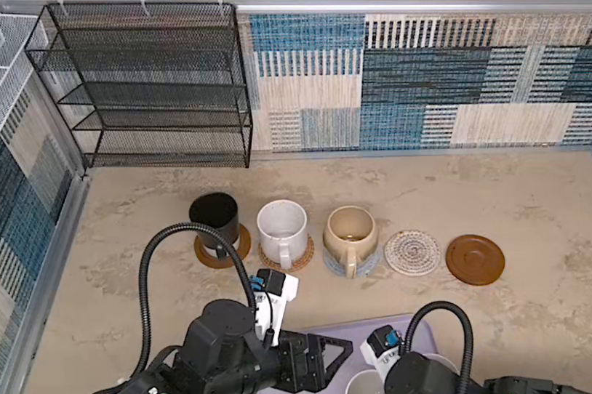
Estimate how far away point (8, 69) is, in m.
0.823
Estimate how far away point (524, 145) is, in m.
1.263
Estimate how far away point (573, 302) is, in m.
0.996
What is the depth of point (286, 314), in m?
0.681
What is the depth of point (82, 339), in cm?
95.7
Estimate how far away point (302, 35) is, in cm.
103.9
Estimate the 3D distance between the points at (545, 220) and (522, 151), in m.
0.208
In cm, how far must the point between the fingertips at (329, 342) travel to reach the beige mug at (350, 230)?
32.1
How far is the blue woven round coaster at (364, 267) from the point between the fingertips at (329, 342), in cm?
30.2
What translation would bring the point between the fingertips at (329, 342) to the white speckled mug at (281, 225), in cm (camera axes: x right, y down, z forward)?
-8.6, -15.0, 28.8
